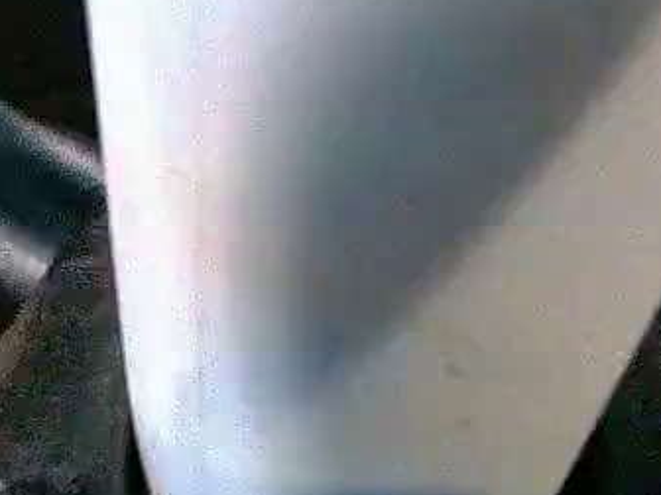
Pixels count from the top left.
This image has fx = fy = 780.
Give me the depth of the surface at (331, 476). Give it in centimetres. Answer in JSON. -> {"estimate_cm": 6.6}
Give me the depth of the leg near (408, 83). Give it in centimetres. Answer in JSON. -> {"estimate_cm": 4.4}
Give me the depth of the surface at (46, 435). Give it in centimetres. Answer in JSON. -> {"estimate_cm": 6.3}
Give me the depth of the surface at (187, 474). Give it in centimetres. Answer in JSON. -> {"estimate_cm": 6.8}
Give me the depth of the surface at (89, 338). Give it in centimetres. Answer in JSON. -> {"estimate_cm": 7.2}
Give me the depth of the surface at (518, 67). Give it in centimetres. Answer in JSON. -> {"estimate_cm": 4.4}
